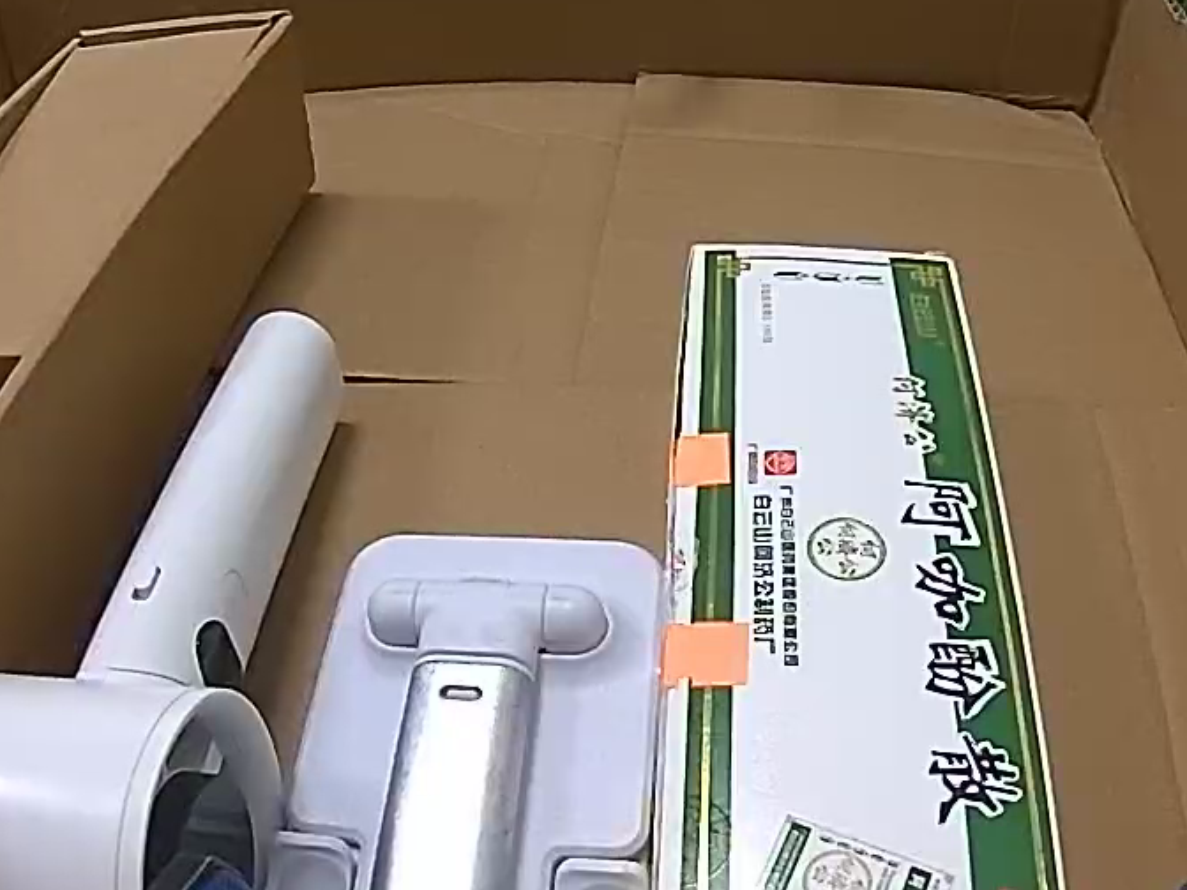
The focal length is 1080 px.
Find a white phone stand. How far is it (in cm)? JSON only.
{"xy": [488, 735], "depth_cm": 15.9}
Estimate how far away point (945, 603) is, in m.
0.162
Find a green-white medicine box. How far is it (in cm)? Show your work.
Location: (855, 629)
Edges: (660, 656), (1031, 660)
Size in pixels = sqrt((1031 - 660)^2 + (660 - 656)^2) = 371 px
Physical size ≈ 5.5 cm
Depth = focal length * physical size / size in pixels = 1080 * 5.5 / 371 = 16.0 cm
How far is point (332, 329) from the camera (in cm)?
26.5
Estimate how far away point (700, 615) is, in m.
0.161
